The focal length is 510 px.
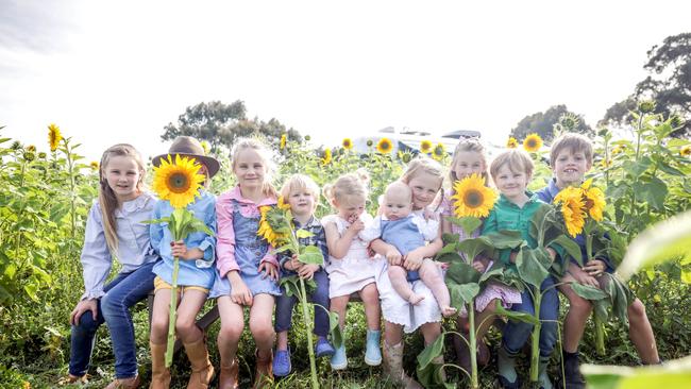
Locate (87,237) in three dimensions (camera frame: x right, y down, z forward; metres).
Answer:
(-1.48, 0.25, 2.94)

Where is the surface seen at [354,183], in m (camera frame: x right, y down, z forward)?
(0.05, -0.06, 2.95)

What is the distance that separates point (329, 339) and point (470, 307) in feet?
2.49

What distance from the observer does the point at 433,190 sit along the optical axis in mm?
2943

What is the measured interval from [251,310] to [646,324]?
2027 millimetres

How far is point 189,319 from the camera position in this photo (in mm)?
2559

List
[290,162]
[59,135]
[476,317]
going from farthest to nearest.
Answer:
[290,162], [59,135], [476,317]

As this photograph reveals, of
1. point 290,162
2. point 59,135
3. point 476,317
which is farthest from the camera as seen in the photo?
point 290,162

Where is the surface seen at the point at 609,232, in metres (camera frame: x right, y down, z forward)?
(1.30, 0.19, 2.52)

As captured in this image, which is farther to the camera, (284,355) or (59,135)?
(59,135)

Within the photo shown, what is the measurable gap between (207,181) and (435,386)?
173cm

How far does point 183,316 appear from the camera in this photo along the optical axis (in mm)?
2561

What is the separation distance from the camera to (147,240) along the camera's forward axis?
2986 mm

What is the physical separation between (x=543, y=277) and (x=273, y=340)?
4.61ft

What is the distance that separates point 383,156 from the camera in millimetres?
5023

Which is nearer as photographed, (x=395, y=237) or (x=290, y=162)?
(x=395, y=237)

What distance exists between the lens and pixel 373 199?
4.37 metres

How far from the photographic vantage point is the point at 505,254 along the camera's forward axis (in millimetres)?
2672

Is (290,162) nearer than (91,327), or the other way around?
(91,327)

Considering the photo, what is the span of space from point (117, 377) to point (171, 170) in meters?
1.14

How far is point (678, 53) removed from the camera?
21.2 metres

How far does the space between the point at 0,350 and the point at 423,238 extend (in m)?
2.50

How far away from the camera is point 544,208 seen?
2475 millimetres
